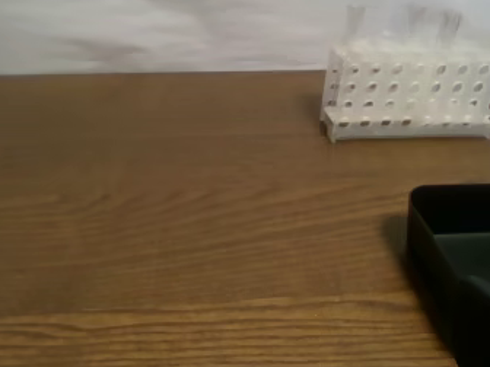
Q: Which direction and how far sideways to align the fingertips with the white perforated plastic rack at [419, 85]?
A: 18.9 cm right
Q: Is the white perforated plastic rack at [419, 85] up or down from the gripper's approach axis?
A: down
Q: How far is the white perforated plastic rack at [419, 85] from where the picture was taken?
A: about 46.7 cm
